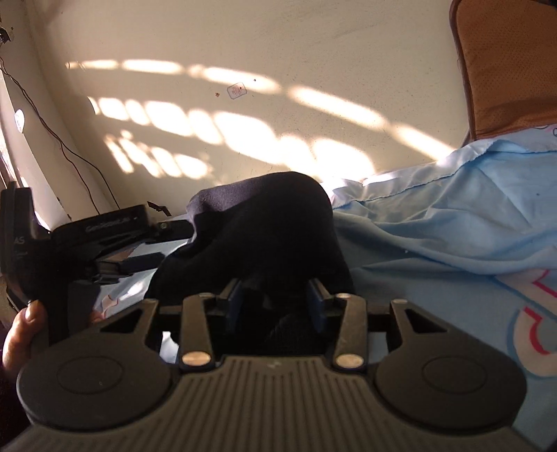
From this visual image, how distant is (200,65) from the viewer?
15.87 inches

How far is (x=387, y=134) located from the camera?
1.203 feet

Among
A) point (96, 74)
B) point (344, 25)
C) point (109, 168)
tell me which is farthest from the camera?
point (109, 168)

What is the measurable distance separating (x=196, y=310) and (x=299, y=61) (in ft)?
1.355

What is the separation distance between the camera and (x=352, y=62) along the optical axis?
324 mm

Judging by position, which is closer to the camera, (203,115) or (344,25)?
(344,25)

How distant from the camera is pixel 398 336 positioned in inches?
2.74

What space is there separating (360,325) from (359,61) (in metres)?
0.398

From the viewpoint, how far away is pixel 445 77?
0.276 meters

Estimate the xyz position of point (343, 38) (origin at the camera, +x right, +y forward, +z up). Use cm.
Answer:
(11.0, 30.5, 30.4)

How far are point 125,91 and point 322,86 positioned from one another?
45.0 cm

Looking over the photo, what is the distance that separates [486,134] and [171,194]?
667mm

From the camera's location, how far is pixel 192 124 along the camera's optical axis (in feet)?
1.583

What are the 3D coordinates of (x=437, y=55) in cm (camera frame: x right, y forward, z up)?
(24.7, 26.2, 27.1)

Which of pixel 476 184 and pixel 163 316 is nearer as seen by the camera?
pixel 163 316

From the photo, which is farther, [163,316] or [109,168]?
[109,168]

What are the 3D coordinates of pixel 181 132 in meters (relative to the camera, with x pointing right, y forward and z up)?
(-0.193, 0.501, 0.221)

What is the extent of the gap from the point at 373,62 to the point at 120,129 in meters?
0.585

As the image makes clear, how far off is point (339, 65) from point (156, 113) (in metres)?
0.392

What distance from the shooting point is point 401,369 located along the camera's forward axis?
52 millimetres

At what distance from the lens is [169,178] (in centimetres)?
58.4

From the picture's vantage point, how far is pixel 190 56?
396mm

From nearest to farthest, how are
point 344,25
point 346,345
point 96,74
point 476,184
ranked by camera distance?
point 346,345 < point 476,184 < point 344,25 < point 96,74
